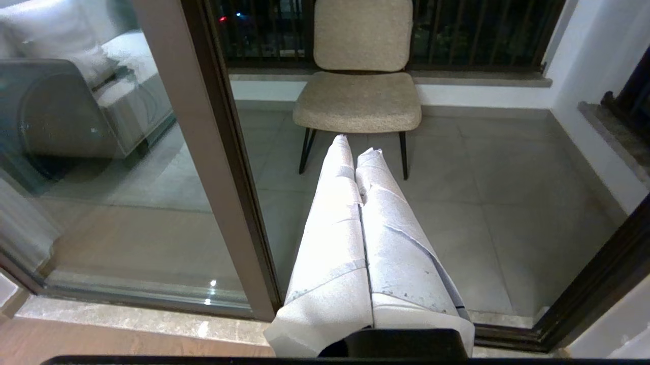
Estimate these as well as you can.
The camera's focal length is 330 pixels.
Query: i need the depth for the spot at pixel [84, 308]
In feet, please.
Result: 3.9
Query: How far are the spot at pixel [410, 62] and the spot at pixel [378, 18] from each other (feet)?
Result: 1.4
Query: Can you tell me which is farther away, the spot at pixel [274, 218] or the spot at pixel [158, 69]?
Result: spot at pixel [274, 218]
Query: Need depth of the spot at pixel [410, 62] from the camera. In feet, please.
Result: 6.6
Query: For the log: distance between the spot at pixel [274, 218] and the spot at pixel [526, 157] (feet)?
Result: 4.5
